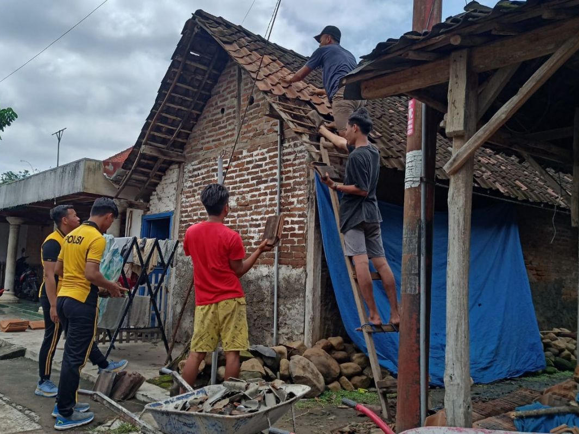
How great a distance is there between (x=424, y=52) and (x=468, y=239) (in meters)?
1.43

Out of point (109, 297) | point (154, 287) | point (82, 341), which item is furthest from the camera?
point (154, 287)

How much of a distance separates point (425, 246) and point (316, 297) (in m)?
2.26

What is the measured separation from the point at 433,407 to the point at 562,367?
385cm

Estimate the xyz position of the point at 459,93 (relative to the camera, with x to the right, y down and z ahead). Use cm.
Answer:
(125, -91, 369)

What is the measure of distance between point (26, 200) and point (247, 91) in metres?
8.42

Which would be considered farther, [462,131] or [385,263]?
[385,263]

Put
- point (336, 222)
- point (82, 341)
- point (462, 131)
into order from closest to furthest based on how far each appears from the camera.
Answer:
1. point (462, 131)
2. point (82, 341)
3. point (336, 222)

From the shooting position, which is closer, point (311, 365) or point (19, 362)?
point (311, 365)

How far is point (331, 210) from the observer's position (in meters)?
6.30

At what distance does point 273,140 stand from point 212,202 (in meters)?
3.05

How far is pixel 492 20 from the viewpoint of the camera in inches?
129

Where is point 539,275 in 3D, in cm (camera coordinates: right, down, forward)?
(453, 107, 907)

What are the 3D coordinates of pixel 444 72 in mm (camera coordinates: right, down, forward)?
(1202, -1115, 3891)

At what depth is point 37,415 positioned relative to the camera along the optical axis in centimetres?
480

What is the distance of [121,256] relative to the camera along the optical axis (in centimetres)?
709

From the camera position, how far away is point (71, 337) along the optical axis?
14.6 feet

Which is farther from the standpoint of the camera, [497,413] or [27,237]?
[27,237]

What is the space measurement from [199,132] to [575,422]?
7506mm

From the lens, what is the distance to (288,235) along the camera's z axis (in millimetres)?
6846

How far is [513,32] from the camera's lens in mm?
3346

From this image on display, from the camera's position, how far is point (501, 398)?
204 inches

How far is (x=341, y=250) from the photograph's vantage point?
621 centimetres
